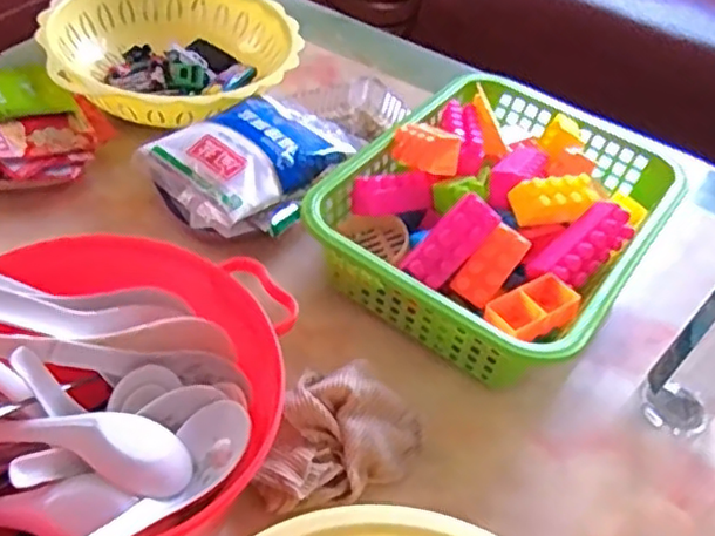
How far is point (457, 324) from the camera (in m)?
0.569
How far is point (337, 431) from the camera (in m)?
0.457
